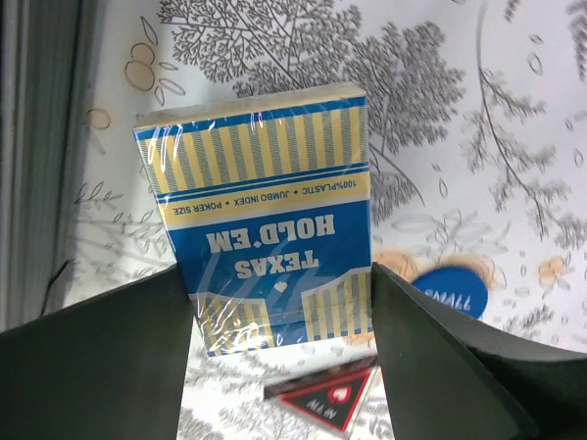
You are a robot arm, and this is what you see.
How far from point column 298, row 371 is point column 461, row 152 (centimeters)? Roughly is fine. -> ~15 centimeters
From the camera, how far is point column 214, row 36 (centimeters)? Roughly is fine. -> ~14 centimeters
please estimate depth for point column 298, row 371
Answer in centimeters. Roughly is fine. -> ~22 centimeters
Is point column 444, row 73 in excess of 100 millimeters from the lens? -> yes
